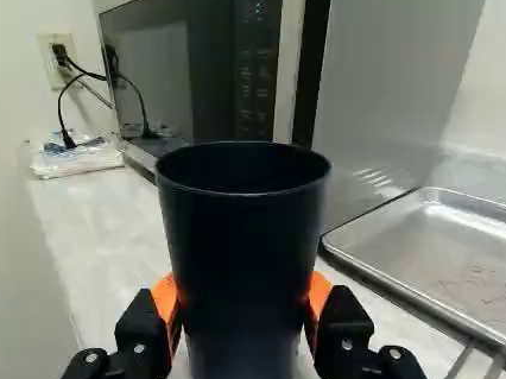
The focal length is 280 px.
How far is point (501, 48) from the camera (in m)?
0.421
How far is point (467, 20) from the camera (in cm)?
36.5
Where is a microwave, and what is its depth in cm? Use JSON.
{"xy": [322, 40], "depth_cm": 22.2}
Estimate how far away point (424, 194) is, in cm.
49.7
